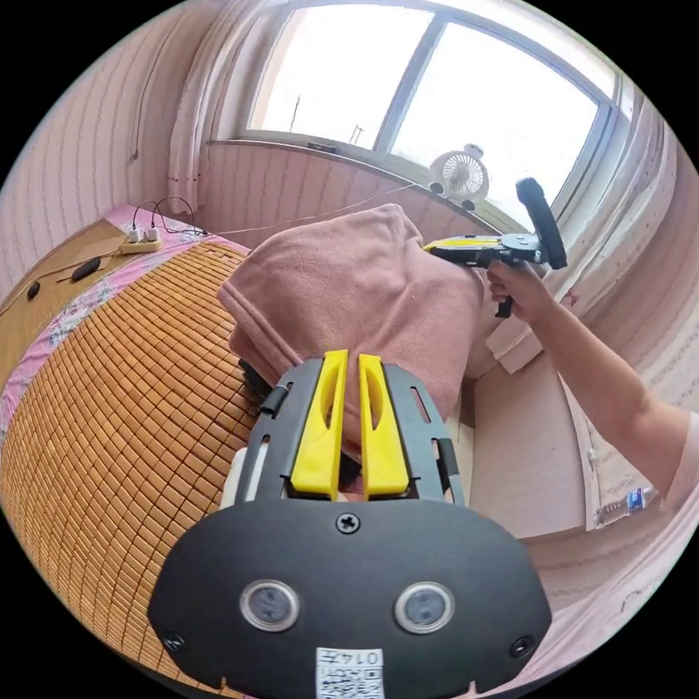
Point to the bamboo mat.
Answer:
[114, 407]

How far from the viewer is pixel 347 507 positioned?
1.91 inches

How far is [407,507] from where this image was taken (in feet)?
0.156

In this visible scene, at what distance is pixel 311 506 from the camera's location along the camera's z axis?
0.159ft

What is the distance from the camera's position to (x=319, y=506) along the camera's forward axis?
4.9cm

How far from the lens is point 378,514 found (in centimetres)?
4.6

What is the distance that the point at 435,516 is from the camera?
4.4 centimetres

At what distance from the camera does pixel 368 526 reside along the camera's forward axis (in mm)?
44

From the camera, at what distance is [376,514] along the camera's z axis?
0.046m

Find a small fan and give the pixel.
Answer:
[460, 174]
